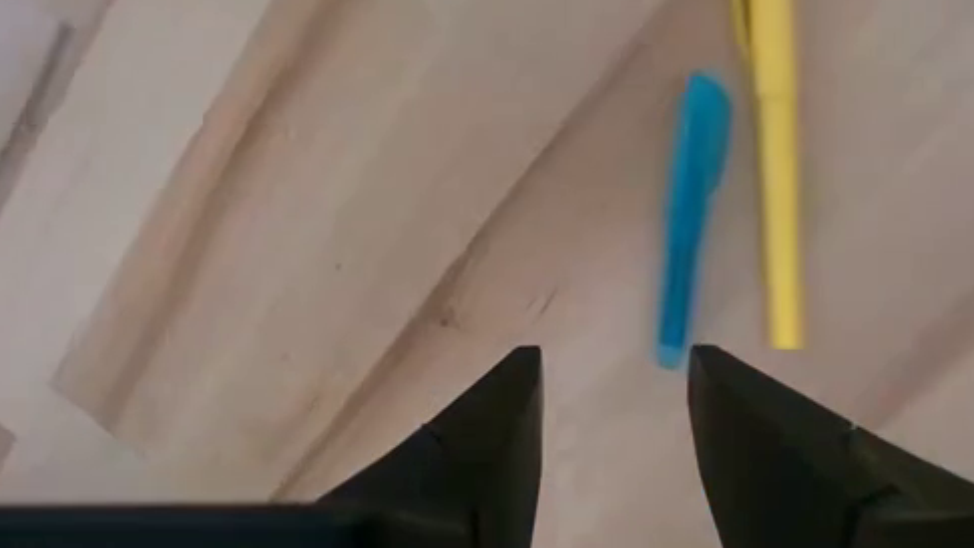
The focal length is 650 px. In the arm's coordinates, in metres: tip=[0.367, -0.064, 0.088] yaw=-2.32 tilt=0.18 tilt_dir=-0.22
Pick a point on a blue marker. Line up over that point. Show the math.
Blue marker: pixel (689, 211)
Spot straight below the gripper: (622, 263)
Error right in the picture ≈ 0.021 m
Error up in the picture ≈ 0.017 m
Picture right, in the arm's axes = (cos(yaw), sin(yaw)) = (cos(-2.32), sin(-2.32)) = (-0.681, -0.732)
Picture up, in the arm's axes = (-sin(yaw), cos(yaw)) = (0.732, -0.681)
Move = error right × picture right + error up × picture up = 0.021 × (-0.681, -0.732) + 0.017 × (0.732, -0.681) = (-0.002, -0.027) m
Goal = tip + move = (0.367, -0.064) + (-0.002, -0.027) = (0.365, -0.091) m
Length of the move = √((-0.002)² + (-0.027)²) = 0.027 m
Lined up before the move (within 0.02 m)? 0.027 ≥ 0.02, so no
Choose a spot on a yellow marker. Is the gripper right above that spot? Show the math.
Yellow marker: pixel (770, 121)
Spot straight below the gripper: (622, 263)
Error right in the picture ≈ 0.042 m
Error up in the picture ≈ 0.044 m
Picture right, in the arm's axes = (cos(yaw), sin(yaw)) = (cos(-2.32), sin(-2.32)) = (-0.681, -0.732)
Picture up, in the arm's axes = (-sin(yaw), cos(yaw)) = (0.732, -0.681)
Move = error right × picture right + error up × picture up = 0.042 × (-0.681, -0.732) + 0.044 × (0.732, -0.681) = (0.004, -0.061) m
Goal = tip + move = (0.367, -0.064) + (0.004, -0.061) = (0.371, -0.125) m
Length of the move = √(0.004² + (-0.061)²) = 0.061 m
Lined up (within 0.02 m)? 0.061 ≥ 0.02, so no
